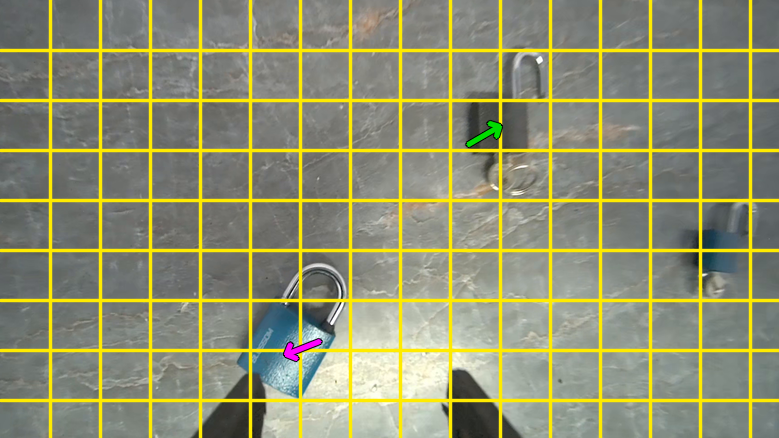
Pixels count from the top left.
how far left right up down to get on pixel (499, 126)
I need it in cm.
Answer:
Right by 8.6 centimeters and up by 5.3 centimeters
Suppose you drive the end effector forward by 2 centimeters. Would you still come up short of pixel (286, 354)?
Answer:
Yes
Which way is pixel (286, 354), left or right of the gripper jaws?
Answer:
Left
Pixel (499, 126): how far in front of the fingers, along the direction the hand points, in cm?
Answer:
11.3 centimeters
